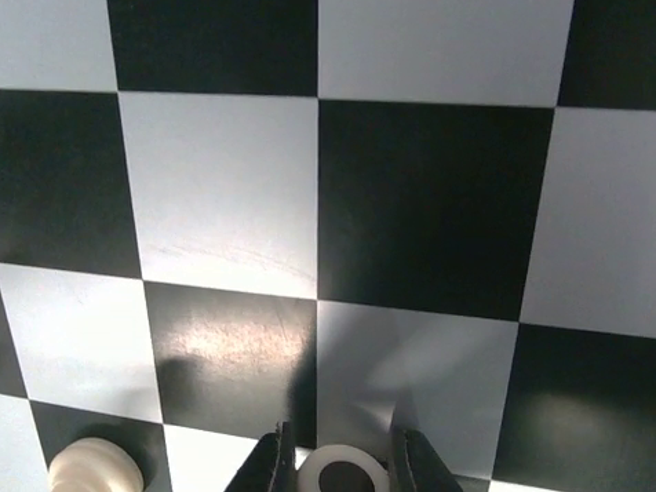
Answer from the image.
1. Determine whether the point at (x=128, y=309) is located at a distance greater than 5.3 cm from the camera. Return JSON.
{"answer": true}
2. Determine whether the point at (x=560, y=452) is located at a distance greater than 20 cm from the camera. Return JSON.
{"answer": false}
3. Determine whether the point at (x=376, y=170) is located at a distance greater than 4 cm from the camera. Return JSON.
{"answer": true}
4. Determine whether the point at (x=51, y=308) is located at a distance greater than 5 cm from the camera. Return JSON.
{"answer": true}
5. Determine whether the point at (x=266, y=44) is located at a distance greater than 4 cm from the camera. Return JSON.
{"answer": true}
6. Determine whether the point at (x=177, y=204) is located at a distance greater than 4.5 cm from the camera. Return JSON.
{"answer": true}
